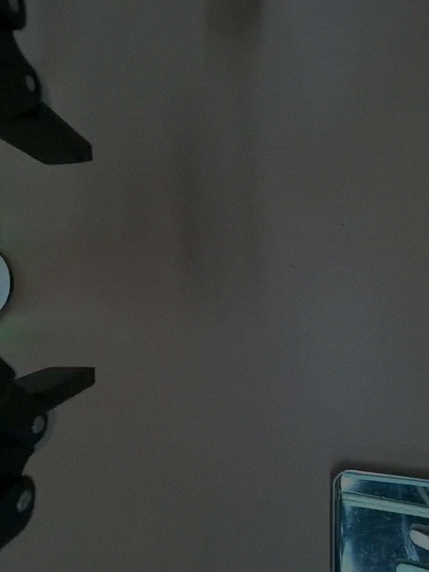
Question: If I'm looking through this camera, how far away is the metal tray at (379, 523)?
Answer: 513 mm

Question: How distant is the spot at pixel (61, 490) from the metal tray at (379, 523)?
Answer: 555 mm

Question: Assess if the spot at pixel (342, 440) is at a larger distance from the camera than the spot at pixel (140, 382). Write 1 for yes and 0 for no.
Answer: 0

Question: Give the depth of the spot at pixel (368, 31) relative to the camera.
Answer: 532 mm

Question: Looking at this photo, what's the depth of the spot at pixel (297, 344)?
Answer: 552 mm

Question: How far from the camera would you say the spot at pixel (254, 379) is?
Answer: 567 mm

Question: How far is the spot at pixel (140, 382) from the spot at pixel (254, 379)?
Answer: 207 mm

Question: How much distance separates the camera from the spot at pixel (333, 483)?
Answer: 530 mm

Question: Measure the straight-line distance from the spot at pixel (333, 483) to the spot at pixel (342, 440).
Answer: 67 mm

